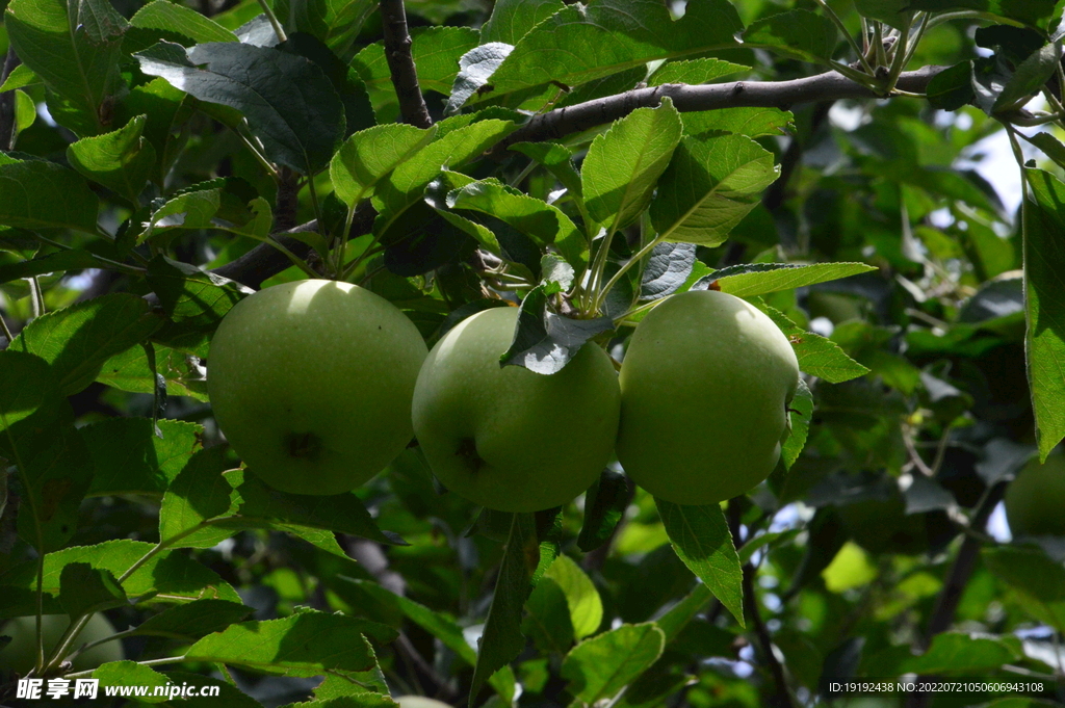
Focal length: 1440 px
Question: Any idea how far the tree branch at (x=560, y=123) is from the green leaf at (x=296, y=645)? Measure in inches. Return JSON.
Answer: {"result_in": 8.6}

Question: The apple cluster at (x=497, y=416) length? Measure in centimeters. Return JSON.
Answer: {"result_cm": 17.9}

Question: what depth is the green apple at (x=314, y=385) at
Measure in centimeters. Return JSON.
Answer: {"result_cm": 44.4}

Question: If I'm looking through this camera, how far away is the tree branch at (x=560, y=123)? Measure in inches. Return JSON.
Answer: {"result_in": 20.3}

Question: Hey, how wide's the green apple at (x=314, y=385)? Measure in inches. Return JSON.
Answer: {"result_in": 2.6}

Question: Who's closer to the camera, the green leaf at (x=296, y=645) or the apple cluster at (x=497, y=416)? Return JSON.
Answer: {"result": "apple cluster"}

